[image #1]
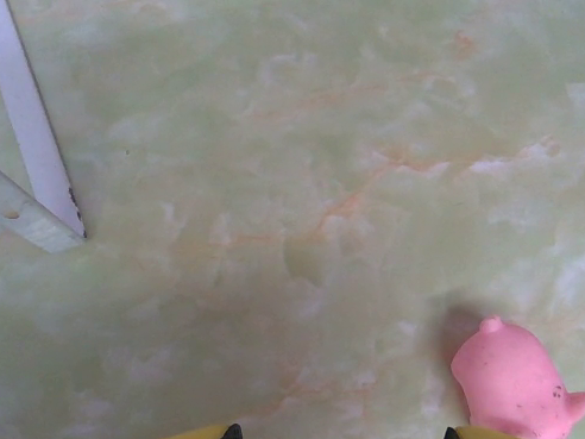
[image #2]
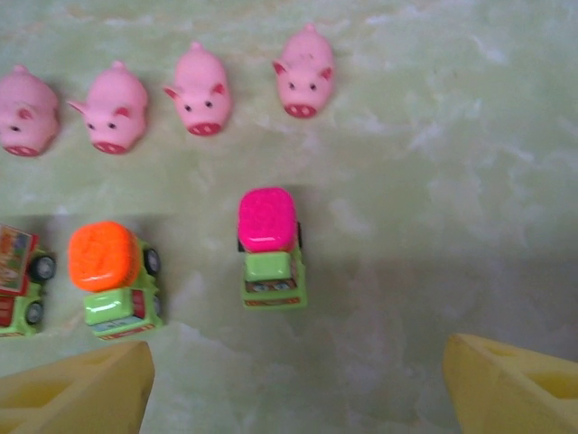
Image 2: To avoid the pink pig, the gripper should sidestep right.
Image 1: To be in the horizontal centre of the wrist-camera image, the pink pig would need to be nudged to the left.
